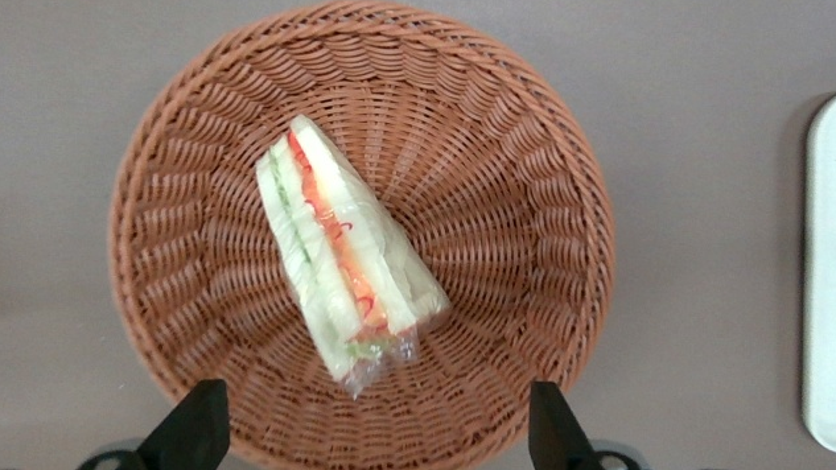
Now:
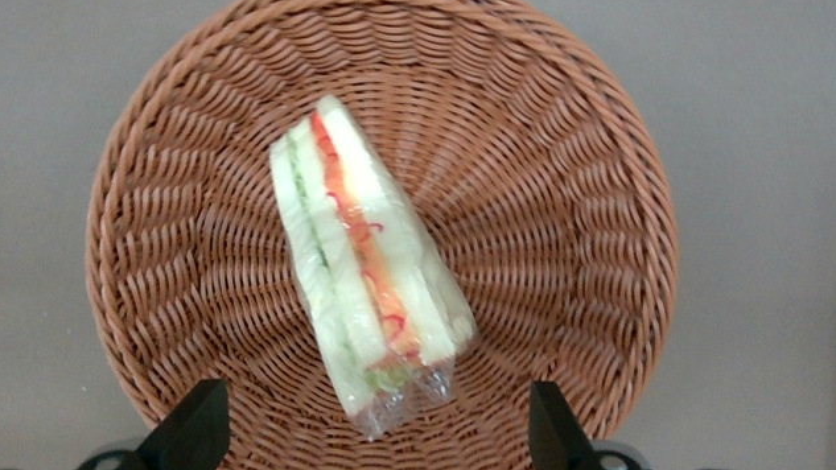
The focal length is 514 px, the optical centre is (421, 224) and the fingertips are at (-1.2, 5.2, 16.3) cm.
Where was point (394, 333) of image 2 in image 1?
[366, 311]
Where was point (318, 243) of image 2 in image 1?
[301, 243]
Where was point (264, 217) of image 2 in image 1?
[258, 224]
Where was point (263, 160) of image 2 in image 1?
[251, 175]
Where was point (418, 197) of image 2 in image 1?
[387, 194]
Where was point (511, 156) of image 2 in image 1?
[466, 150]
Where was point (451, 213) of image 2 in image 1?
[417, 205]
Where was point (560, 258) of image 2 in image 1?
[519, 234]
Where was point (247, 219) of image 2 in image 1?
[244, 227]
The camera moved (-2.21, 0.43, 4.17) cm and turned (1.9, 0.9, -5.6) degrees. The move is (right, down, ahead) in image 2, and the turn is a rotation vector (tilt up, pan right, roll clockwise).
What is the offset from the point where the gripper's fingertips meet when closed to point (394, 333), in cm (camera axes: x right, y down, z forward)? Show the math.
Same point in image 1: (366, 311)
Lens distortion: small
Without the rotation = (366, 311) rotated by (-1.9, -0.9, 5.6) degrees = (348, 323)
Parallax in x = 348 - 394 = -46 px
Pixels from centre = 348 - 421 = -73 px
Depth = (focal length * move right - pixels from centre * move ahead) / parallax = (514 * (-2.21) - (-73) * 4.17) / (-46) = (-1135.94 - (-304.41)) / (-46) = -831.53 / (-46) = 18.1 cm
Right of the camera = (x - centre x) * depth / focal length = (394 - 421) * 18.1 / 514 = -1.0 cm
Down from the camera = (y - centre y) * depth / focal length = (333 - 224) * 18.1 / 514 = 3.8 cm
From the fingertips = (right, down, depth) - fingertips = (-1.0, 3.8, 18.1) - (-1.2, 5.2, 16.3) = (0.2, -1.4, 1.8) cm
Between the fingers? no
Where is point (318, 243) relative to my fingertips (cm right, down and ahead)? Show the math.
Same point in image 1: (301, 243)
Lens distortion: small
Without the rotation = (301, 243) rotated by (-1.9, -0.9, 5.6) degrees = (290, 248)
Parallax in x = 290 - 318 = -28 px
Pixels from centre = 290 - 421 = -131 px
Depth = (focal length * move right - pixels from centre * move ahead) / parallax = (514 * (-2.21) - (-131) * 4.17) / (-28) = (-1135.94 - (-546.27)) / (-28) = -589.67 / (-28) = 21.1 cm
Right of the camera = (x - centre x) * depth / focal length = (318 - 421) * 21.1 / 514 = -4.2 cm
Down from the camera = (y - centre y) * depth / focal length = (243 - 224) * 21.1 / 514 = 0.8 cm
From the fingertips = (right, down, depth) - fingertips = (-4.2, 0.8, 21.1) - (-1.2, 5.2, 16.3) = (-3.0, -4.4, 4.8) cm
Between the fingers? no
